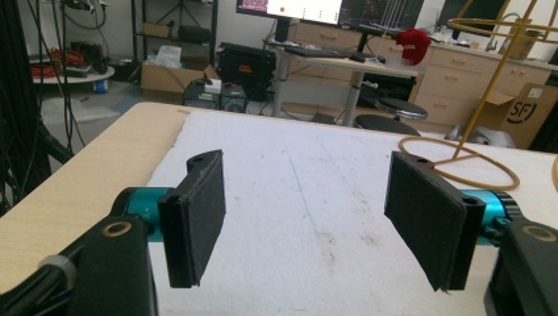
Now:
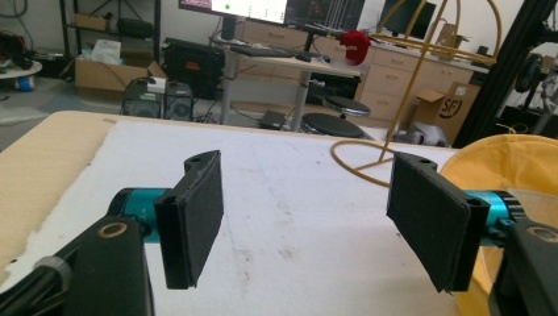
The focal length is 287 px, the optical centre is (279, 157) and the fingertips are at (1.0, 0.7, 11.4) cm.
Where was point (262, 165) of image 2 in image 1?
[331, 155]
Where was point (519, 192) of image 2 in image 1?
out of view
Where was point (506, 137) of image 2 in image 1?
out of view
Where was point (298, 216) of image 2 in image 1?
[375, 205]
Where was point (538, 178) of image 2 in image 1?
out of view
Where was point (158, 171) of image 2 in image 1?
[234, 156]
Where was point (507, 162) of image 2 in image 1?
out of view
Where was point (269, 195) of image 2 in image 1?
[342, 183]
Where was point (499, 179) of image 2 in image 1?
out of view
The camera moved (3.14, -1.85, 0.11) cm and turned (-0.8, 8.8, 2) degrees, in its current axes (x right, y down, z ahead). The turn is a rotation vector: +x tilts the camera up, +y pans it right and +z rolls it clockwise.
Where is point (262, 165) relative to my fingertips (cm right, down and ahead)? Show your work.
In image 1: (331, 155)
Lens distortion: small
With the camera's turn undone = (331, 155) rotated by (0.8, -8.8, -2) degrees = (286, 150)
Disparity in x = 286 - 262 = 24 px
Pixels from centre = 286 - 279 = 7 px
Depth = (focal length * move right - pixels from centre * move ahead) / disparity = (287 * 3.14 - 7 * 0.11) / 24 = (901.18 - 0.77) / 24 = 900.41 / 24 = 37.5 cm
Right of the camera = (x - centre x) * depth / focal length = (262 - 279) * 37.5 / 287 = -2.2 cm
Down from the camera = (y - centre y) * depth / focal length = (165 - 157) * 37.5 / 287 = 1.0 cm
Offset = (right, down, depth) - fingertips = (-2.2, 1.0, 37.5) - (1.0, 0.7, 11.4) = (-3.2, 0.3, 26.1) cm
Between the fingers? no
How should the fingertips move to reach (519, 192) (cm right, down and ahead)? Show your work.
In image 1: out of view, so can't triangulate
Depth by eye ≈ 22.6 cm
Right of the camera ≈ 19.1 cm
Down from the camera ≈ 2.8 cm
Offset = (right, down, depth) - fingertips = (19.1, 2.8, 22.6) - (1.0, 0.7, 11.4) = (18.1, 2.1, 11.2) cm
Between the fingers? no
